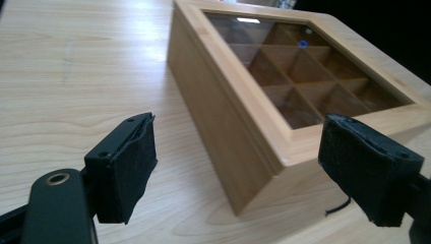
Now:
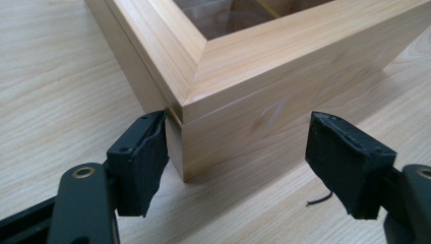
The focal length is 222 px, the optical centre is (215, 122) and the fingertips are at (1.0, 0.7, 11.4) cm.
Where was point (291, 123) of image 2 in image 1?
[314, 188]
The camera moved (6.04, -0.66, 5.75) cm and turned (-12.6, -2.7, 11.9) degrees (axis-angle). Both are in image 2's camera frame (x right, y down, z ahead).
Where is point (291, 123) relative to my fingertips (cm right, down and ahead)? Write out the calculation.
Same point in image 1: (314, 188)
Lens distortion: small
With the camera's turn undone = (314, 188) rotated by (12.6, 2.7, -11.9) degrees = (330, 116)
Shift in x = 330 − 291 = 39 px
Pixels from centre = 330 − 215 = 115 px
Depth = (focal length × move right − pixels from centre × move ahead) / shift = (222 × 6.04 − 115 × 5.75) / 39 = (1340.88 − 661.25) / 39 = 679.63 / 39 = 17.4 cm
Right of the camera = (x − centre x) × depth / focal length = (291 − 215) × 17.4 / 222 = 6.0 cm
Down from the camera = (y − centre y) × depth / focal length = (123 − 122) × 17.4 / 222 = 0.1 cm
From the fingertips = (right, down, depth) − fingertips = (6.0, 0.1, 17.4) − (1.0, 0.7, 11.4) = (5.0, -0.6, 6.0) cm
Is that point where the fingertips would close? no
